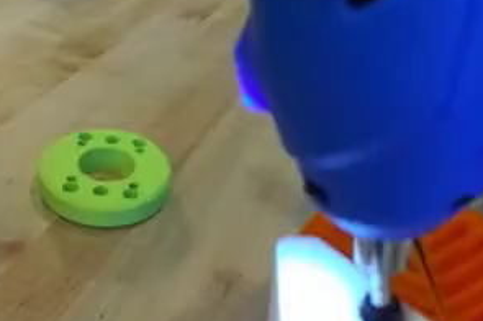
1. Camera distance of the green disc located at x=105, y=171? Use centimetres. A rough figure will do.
I'd say 42cm.
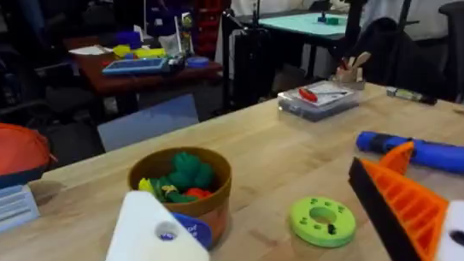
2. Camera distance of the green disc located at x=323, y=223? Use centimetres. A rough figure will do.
I'd say 45cm.
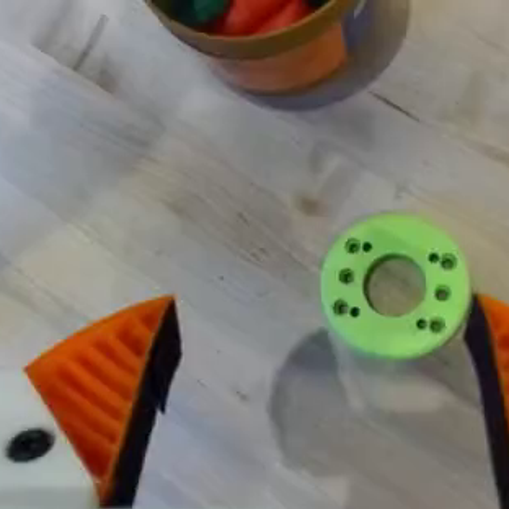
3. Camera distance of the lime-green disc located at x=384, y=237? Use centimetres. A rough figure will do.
I'd say 36cm.
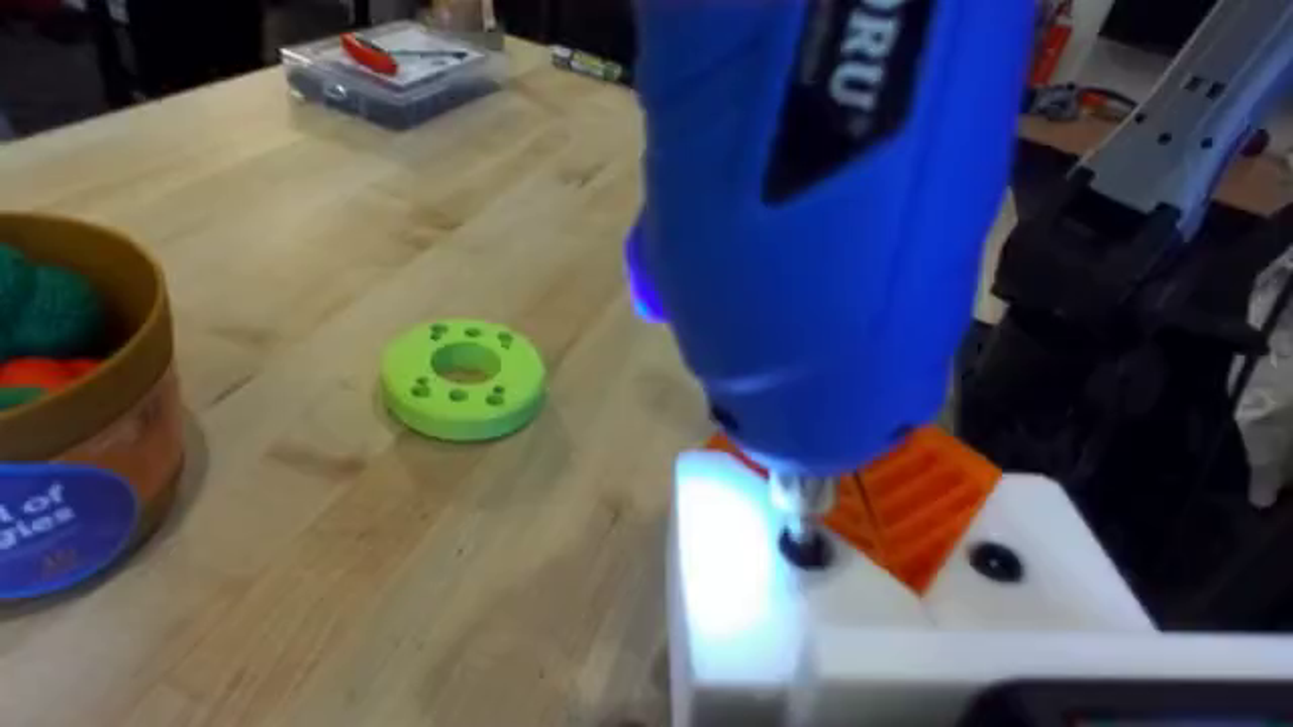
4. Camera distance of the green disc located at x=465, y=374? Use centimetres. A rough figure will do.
I'd say 42cm.
